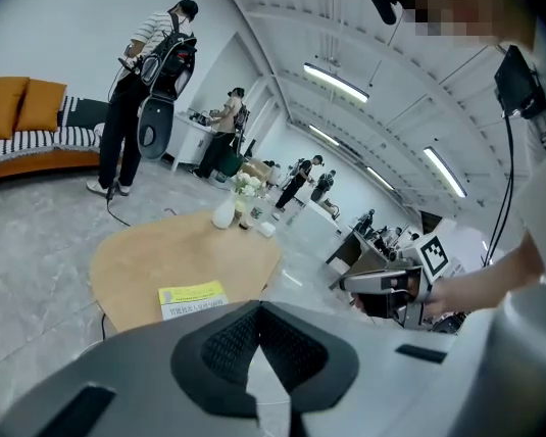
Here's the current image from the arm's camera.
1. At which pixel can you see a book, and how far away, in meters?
(192, 298), 0.35 meters
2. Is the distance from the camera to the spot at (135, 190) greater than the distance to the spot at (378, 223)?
No
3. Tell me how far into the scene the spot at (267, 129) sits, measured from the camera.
4.80 meters
